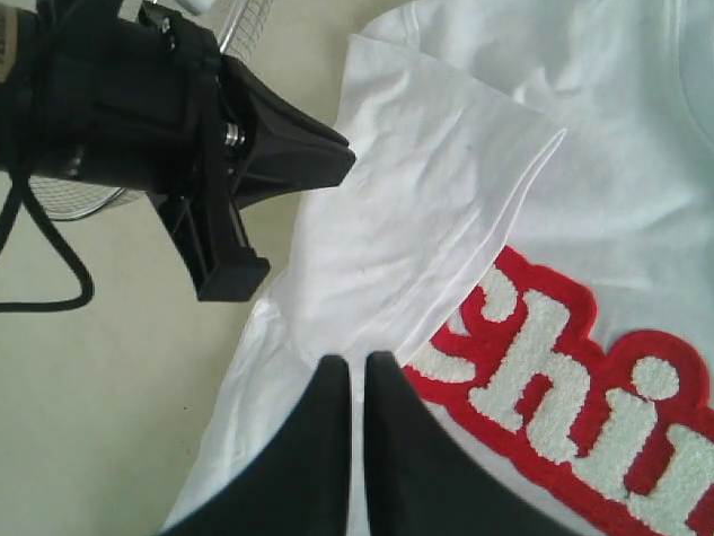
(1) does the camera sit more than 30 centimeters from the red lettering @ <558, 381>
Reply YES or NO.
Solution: NO
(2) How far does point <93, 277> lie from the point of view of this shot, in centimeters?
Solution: 44.2 centimeters
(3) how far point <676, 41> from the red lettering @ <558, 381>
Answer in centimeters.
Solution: 16.2 centimeters
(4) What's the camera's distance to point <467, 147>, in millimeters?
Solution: 284 millimeters
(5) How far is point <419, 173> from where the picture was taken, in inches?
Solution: 11.5 inches
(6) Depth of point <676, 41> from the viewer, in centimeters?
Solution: 24.9 centimeters
